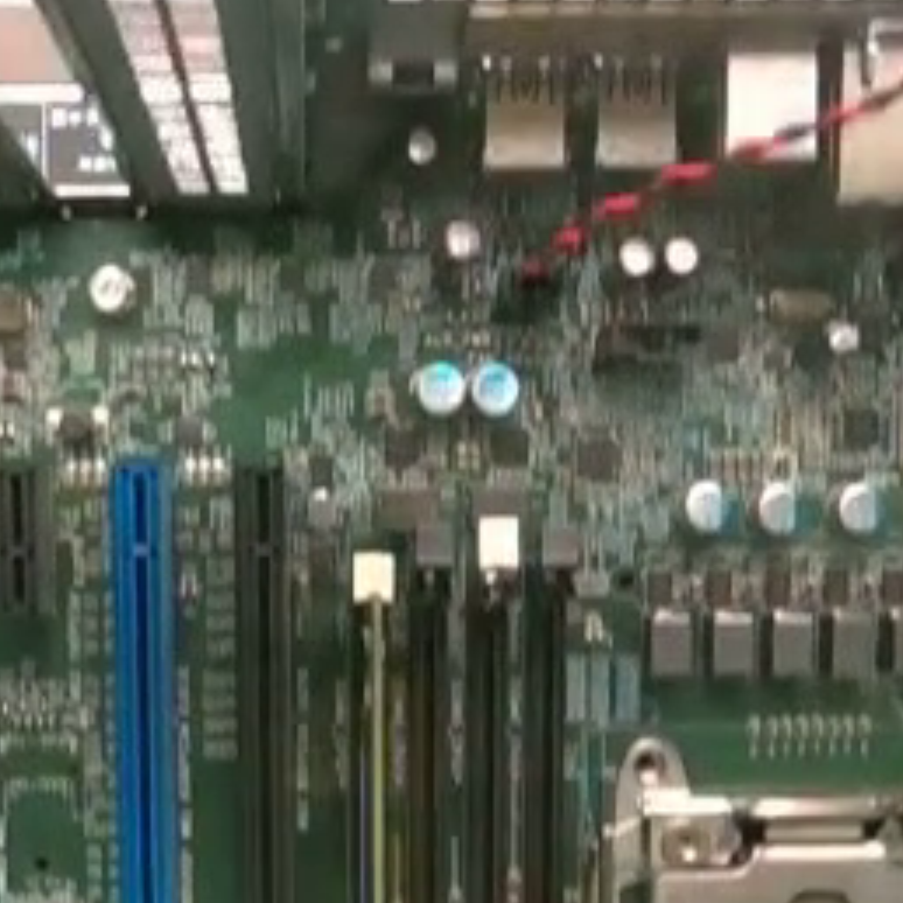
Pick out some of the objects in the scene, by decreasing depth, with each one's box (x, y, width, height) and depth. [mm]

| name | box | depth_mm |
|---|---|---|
| cylindrical capacitor | [833, 480, 53, 59] | 231 |
| cylindrical capacitor | [752, 480, 46, 59] | 231 |
| cylindrical capacitor | [682, 480, 50, 59] | 230 |
| cylindrical capacitor | [410, 360, 59, 60] | 229 |

